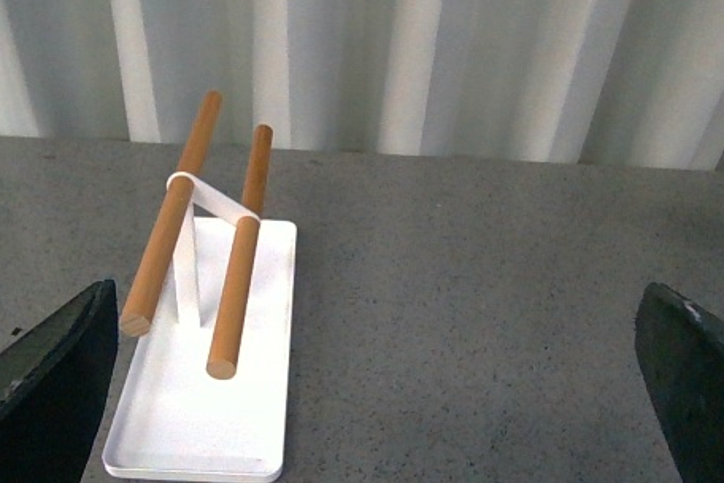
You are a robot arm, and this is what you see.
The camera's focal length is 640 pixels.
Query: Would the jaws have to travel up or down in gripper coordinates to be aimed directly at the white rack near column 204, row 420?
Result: down
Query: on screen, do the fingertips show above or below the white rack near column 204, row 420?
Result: above
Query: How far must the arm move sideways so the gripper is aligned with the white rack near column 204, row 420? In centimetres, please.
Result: left by 7.8 centimetres
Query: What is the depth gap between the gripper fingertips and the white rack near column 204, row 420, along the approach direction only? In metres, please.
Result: 0.192 metres
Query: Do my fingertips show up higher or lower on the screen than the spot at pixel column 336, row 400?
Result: higher
